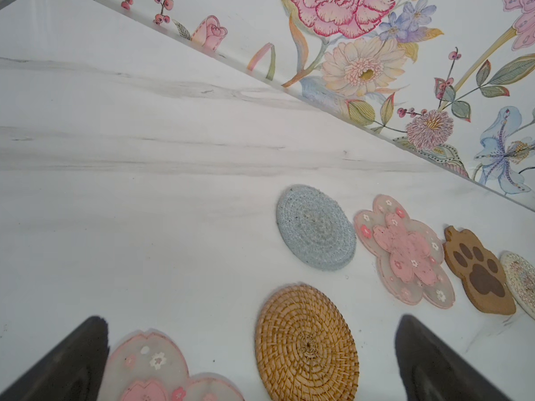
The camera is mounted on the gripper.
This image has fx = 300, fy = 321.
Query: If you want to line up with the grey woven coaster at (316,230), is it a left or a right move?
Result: Right
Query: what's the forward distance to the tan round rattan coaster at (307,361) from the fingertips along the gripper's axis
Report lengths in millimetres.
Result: 106 millimetres
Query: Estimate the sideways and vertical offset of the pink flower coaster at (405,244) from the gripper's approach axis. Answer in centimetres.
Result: Right by 21.6 centimetres, down by 19.0 centimetres
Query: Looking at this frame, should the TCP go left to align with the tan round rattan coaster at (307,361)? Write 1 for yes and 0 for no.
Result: 0
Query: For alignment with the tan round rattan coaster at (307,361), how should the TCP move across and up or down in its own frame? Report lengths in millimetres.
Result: Right by 53 millimetres, down by 184 millimetres
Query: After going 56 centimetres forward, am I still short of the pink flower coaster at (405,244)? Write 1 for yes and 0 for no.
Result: 0
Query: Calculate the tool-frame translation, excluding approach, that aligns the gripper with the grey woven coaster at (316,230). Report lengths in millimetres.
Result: Right by 82 millimetres, down by 141 millimetres
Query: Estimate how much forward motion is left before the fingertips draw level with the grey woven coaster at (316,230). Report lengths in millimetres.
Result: 228 millimetres
